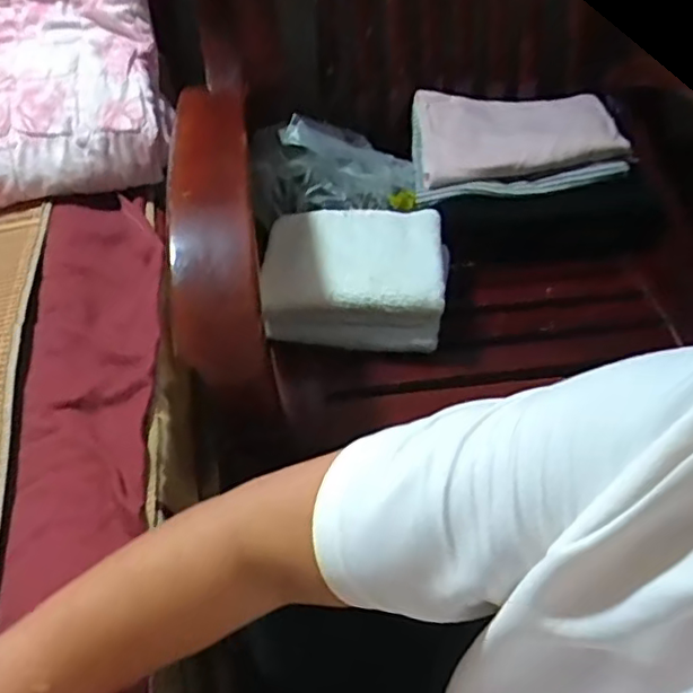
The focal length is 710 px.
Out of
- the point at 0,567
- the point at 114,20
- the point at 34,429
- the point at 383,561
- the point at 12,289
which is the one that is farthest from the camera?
the point at 114,20

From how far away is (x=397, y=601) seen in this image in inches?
13.60

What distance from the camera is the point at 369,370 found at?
779mm

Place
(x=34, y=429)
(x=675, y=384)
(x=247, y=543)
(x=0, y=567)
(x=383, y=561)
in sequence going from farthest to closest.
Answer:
(x=34, y=429) > (x=0, y=567) > (x=247, y=543) > (x=383, y=561) > (x=675, y=384)

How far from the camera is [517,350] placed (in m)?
0.785

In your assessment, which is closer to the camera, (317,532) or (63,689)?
(317,532)

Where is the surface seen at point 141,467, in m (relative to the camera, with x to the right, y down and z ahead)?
(-0.165, 0.098, 0.568)

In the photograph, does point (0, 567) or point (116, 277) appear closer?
point (0, 567)

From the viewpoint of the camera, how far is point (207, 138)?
24.57 inches

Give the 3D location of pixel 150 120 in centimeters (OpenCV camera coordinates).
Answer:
(-21.0, -24.2, 75.6)

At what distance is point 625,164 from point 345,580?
744 mm

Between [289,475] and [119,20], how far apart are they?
2.220 ft

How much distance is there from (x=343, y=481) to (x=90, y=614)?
0.547 feet

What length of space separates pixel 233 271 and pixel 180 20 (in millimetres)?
647

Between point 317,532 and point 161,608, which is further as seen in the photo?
point 161,608

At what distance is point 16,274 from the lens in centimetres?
66.0

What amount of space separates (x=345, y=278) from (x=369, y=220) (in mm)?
123

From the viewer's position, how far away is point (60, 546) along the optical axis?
0.521m

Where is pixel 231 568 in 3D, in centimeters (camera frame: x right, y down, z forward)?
(-6.2, 12.1, 38.4)

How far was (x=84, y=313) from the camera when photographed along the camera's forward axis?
26.21 inches

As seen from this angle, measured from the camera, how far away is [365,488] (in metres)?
0.342

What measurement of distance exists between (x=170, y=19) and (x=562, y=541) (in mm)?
1032

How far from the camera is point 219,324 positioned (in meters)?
0.547
